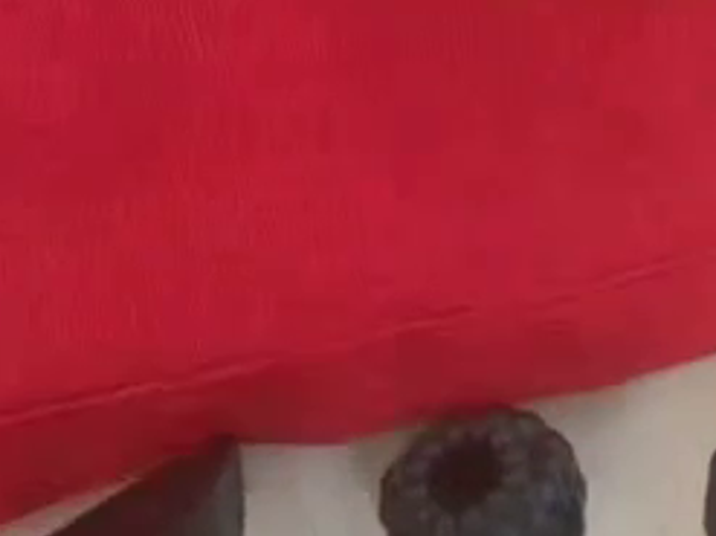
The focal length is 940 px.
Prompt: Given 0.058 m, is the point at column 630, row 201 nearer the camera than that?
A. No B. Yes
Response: A. No

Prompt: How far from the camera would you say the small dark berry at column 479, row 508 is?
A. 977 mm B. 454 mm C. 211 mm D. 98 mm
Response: D. 98 mm

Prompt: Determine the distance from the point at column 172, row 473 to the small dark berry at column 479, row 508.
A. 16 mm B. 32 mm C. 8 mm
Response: B. 32 mm

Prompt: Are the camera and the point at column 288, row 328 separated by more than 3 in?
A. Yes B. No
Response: A. Yes

